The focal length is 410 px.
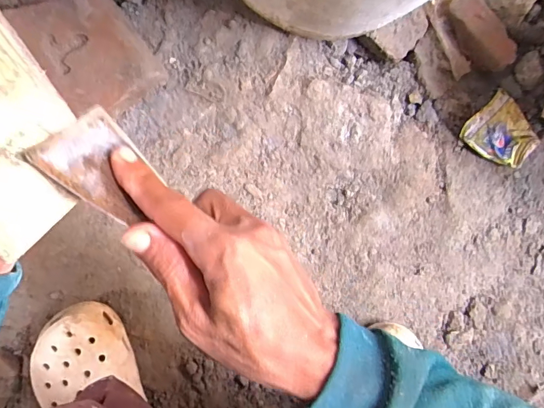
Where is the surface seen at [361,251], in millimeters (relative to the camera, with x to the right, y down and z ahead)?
(110, 58, 504)

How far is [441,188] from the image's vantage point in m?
0.510

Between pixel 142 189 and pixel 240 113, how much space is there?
266mm

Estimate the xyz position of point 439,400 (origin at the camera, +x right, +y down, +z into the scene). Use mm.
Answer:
(98, 115, 238)

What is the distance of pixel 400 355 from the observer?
245mm

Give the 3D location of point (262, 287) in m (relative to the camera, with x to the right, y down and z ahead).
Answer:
(-0.005, 0.046, 0.228)

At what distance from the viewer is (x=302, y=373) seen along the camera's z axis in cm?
22.9

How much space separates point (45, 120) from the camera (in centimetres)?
23.0

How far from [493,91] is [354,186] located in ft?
0.697

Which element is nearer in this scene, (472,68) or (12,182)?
(12,182)

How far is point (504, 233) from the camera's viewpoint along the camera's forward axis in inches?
20.62

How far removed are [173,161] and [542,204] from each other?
47.8cm

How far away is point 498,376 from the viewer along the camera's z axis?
539mm

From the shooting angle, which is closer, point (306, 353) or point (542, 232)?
point (306, 353)

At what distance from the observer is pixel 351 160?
495mm

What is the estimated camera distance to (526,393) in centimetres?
54.0

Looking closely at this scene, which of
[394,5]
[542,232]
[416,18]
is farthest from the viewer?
[542,232]

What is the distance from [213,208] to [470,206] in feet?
1.241

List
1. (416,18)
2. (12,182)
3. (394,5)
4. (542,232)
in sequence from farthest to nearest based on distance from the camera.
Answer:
(542,232), (416,18), (394,5), (12,182)

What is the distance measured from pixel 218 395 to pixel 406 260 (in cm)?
29.3

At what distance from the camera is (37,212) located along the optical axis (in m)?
0.230

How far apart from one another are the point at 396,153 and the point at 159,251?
1.153ft
